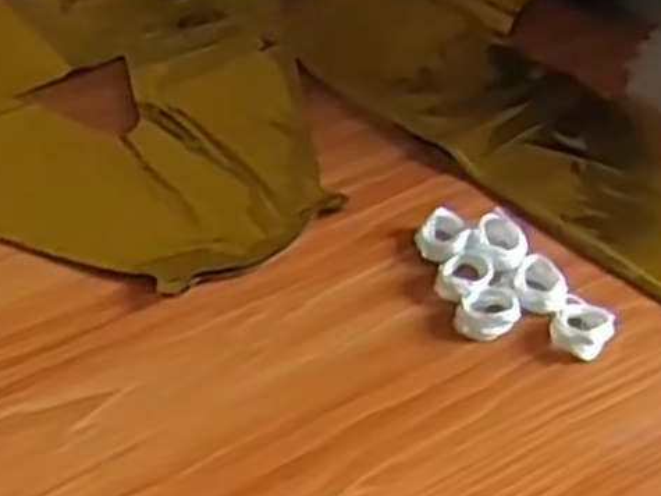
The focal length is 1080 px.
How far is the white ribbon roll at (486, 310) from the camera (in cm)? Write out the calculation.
Opposite edges: (454, 313), (521, 313)
Physical size ≈ 3.2 cm
Size in pixels = 521 - 454 = 67 px
Distance = focal length · physical size / size in pixels = 1080 · 3.2 / 67 = 51.6 cm
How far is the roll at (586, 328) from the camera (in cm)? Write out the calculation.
Opposite edges: (552, 315), (608, 343)
Physical size ≈ 3.0 cm
Size in pixels = √((608 - 552)² + (343 - 315)²) = 63 px
Distance = focal length · physical size / size in pixels = 1080 · 3.0 / 63 = 51.4 cm
